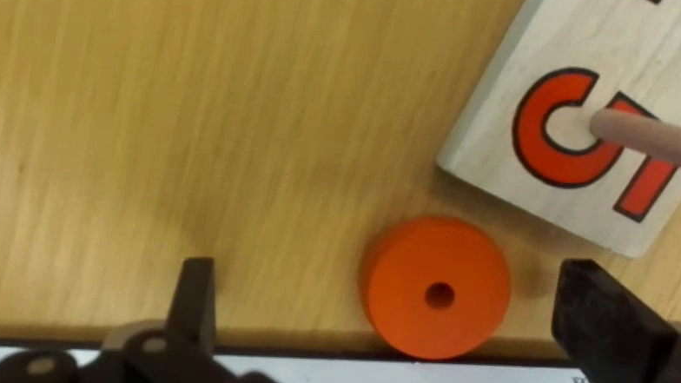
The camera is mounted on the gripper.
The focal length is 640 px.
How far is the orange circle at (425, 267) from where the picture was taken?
0.158 metres

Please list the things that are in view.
The view contains an orange disc with a hole, a pale wooden piece marked with a red 5 and fitted with a peg, a wooden surface, a white strip along the bottom edge, and dark gripper fingers.

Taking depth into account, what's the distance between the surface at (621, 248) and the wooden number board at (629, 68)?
0.043 metres

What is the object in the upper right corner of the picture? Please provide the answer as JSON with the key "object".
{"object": "pale wooden block with a red number 5 and a peg"}

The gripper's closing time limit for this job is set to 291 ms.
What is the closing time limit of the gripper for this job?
291 ms

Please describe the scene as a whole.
The camera looks down on a light brown wooden surface, with the dark fingers of a gripper at the lower left and lower right. An orange disc with a central hole lies between the fingers. A pale wooden piece bearing a red number and a wooden peg is at the upper right.

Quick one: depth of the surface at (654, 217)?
0.160 metres

